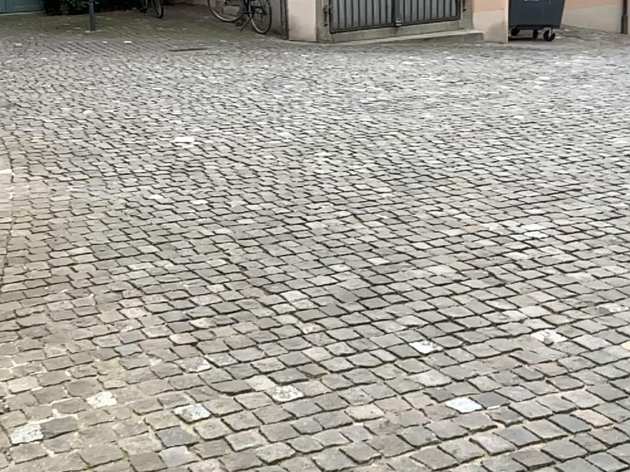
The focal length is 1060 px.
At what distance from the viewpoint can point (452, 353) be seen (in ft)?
12.4

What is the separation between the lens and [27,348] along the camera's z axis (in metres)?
3.74

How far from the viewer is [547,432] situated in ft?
10.5

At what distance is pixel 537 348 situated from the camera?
383cm

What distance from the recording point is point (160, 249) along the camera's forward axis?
15.8ft

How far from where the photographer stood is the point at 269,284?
14.5 ft

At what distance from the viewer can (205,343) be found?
3.79 meters
